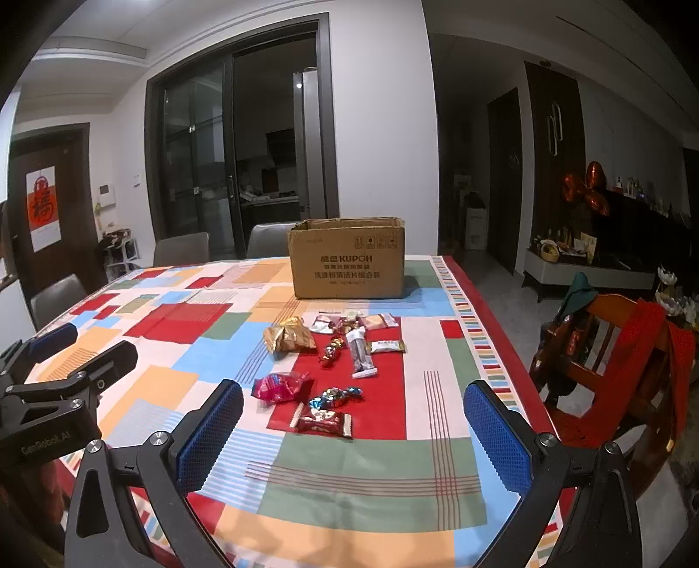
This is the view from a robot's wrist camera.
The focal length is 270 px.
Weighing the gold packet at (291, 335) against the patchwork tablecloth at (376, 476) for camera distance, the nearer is the patchwork tablecloth.
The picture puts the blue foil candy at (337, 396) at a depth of 0.303 meters.
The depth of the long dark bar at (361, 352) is 0.376 meters.
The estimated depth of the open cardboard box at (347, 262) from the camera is 0.532 meters.
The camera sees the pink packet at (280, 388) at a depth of 0.307 meters.
